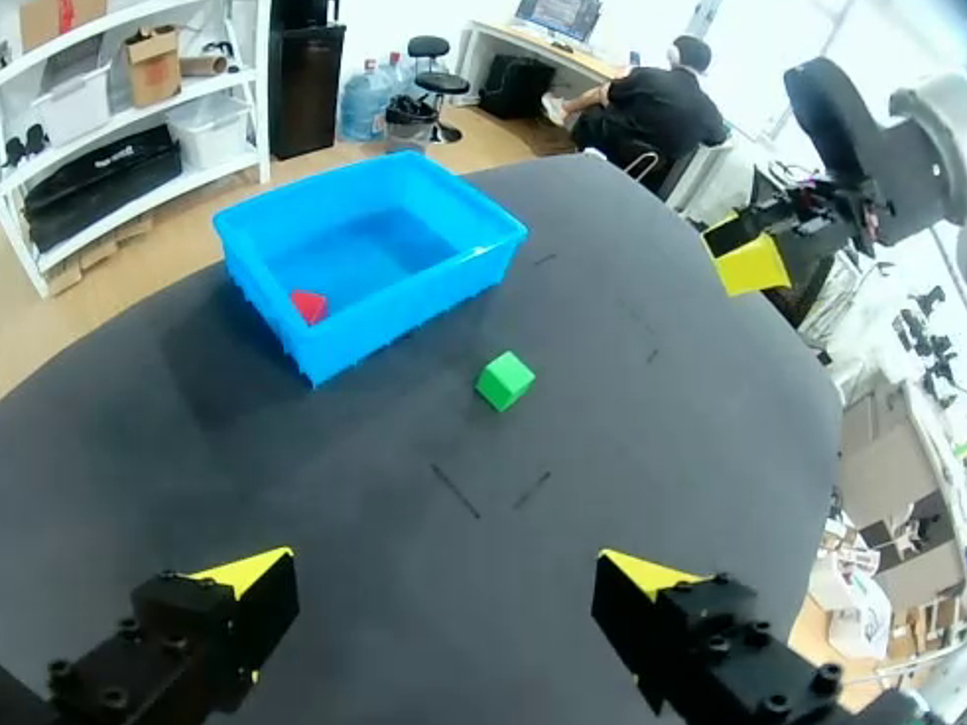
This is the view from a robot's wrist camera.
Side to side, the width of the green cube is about 1.6 inches.
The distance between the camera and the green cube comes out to 12.0 inches.
